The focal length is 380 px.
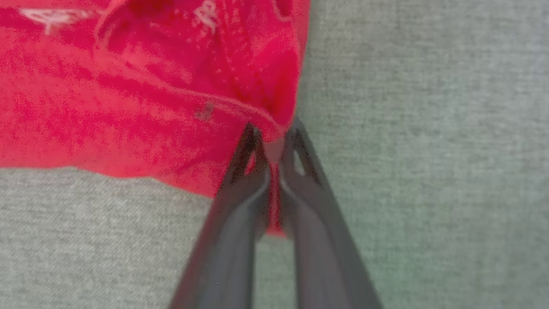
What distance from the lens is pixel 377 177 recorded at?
0.106 m

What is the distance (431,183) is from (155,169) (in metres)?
0.076

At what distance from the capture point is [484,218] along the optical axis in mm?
109

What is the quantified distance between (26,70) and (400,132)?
0.105 meters

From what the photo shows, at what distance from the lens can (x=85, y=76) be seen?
10.0 cm

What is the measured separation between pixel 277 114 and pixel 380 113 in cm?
2.9

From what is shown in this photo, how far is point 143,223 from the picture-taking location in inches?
4.33

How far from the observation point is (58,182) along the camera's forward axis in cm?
10.8

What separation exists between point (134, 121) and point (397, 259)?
84 millimetres

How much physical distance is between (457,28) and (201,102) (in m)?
0.072

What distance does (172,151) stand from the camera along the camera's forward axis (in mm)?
102

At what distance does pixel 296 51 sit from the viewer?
0.094 meters

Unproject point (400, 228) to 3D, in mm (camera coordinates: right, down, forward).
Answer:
(35, 20, 110)

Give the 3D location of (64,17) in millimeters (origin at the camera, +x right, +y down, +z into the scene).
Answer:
(-57, -37, 97)

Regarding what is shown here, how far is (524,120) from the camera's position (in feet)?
0.336

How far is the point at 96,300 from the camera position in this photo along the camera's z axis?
117 mm

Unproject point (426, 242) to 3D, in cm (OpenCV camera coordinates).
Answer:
(4.3, 2.5, 11.0)

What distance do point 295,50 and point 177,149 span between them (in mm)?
42
